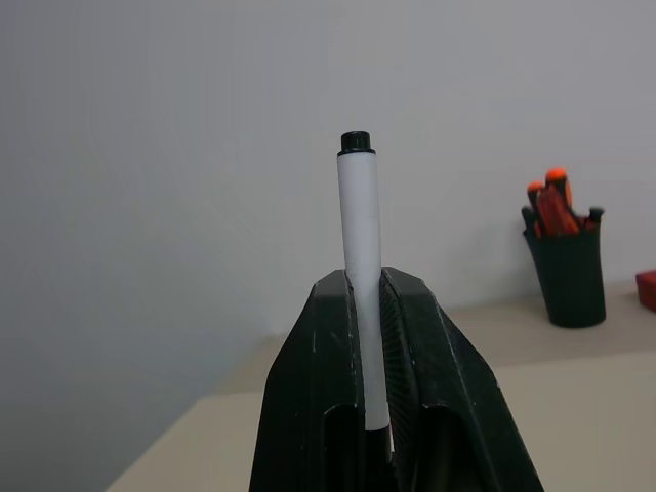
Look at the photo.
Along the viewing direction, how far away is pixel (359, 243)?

About 9.7 centimeters

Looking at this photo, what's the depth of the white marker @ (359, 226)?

About 9.7 centimeters

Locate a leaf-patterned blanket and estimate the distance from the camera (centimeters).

No leaf-patterned blanket in view

